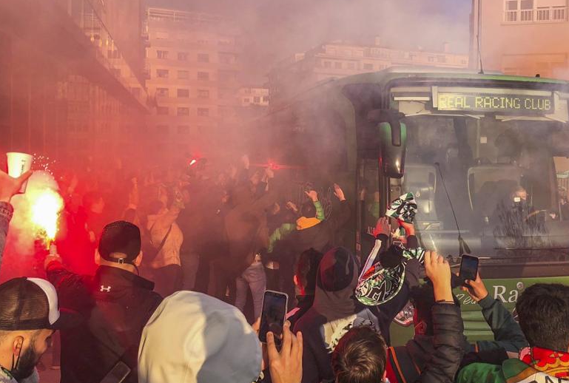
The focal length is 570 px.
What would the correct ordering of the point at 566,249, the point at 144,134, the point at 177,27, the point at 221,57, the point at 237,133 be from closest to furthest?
1. the point at 566,249
2. the point at 237,133
3. the point at 144,134
4. the point at 177,27
5. the point at 221,57

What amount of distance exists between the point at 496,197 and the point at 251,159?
745cm

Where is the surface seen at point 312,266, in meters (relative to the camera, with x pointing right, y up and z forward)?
(0.18, -0.47, 3.55)

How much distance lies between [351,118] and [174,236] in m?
2.35

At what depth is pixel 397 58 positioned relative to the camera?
900 inches

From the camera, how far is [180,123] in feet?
209

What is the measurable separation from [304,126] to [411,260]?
4.17m

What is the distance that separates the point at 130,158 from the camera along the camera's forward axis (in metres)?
23.6

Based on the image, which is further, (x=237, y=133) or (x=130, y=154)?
(x=130, y=154)

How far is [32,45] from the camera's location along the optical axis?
8.62 m

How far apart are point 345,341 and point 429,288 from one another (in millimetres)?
962

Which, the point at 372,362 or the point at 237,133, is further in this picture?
the point at 237,133

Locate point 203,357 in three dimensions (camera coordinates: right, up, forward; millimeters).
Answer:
(-178, -367, 1280)

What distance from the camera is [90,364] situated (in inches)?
106

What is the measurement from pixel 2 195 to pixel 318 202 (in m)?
4.32

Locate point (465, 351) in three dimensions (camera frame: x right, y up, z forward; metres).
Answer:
(0.74, -0.65, 2.31)

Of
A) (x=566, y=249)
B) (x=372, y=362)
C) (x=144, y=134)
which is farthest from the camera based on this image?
(x=144, y=134)

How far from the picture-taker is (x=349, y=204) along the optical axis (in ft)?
19.3

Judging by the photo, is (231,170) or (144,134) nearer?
(231,170)

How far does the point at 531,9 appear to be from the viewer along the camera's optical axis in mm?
24021

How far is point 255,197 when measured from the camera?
702cm

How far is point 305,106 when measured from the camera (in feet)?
25.7

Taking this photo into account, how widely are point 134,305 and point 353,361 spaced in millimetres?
1242
